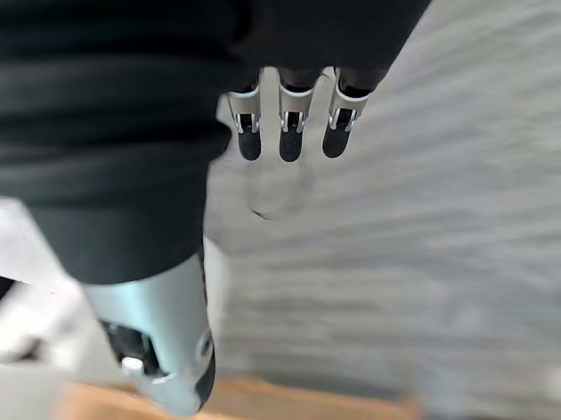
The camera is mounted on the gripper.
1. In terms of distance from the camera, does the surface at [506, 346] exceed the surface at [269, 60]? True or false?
true
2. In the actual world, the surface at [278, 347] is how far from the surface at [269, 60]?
78.7 cm
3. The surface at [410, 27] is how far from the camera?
7.4 cm
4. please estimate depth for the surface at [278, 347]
73.3 cm
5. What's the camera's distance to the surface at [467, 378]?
50.7 cm
